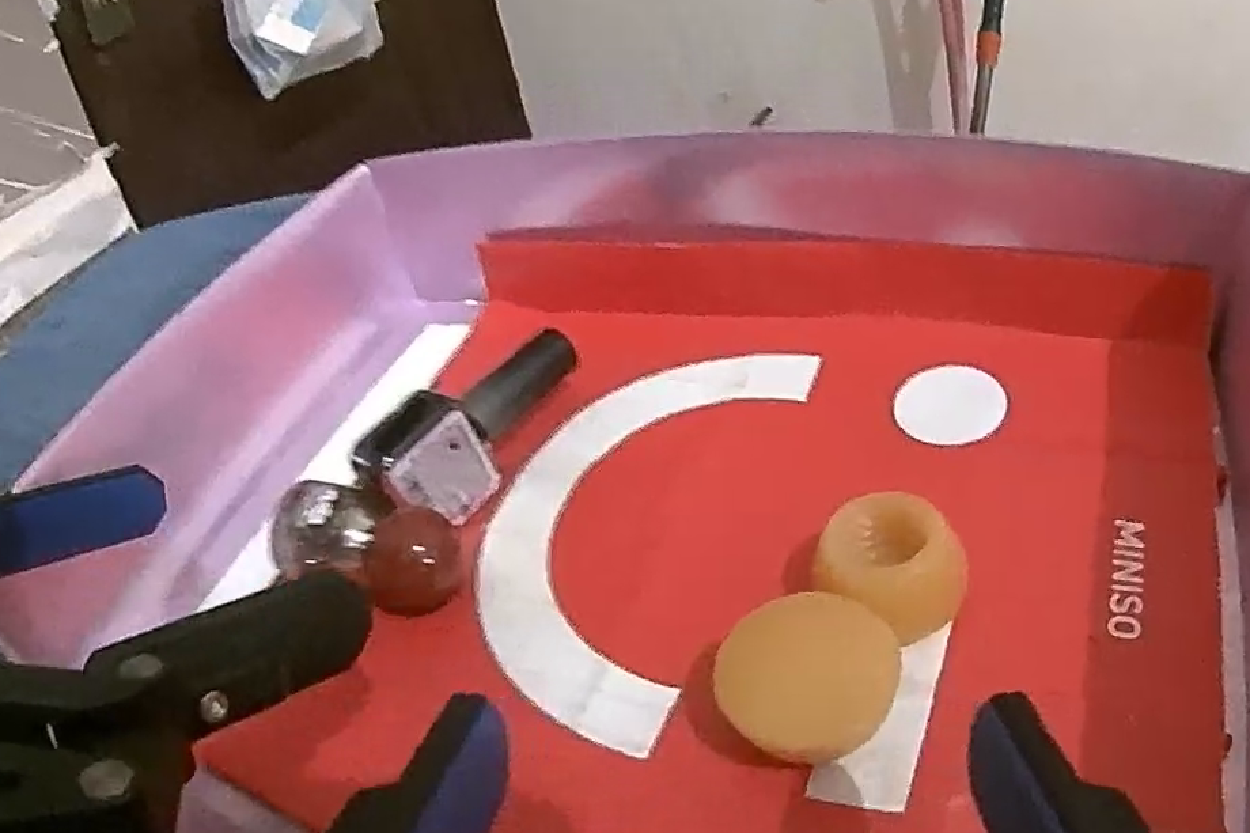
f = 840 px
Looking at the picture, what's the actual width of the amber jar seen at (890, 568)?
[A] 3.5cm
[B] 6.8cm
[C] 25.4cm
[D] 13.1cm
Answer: A
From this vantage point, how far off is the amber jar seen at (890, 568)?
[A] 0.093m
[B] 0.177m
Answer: B
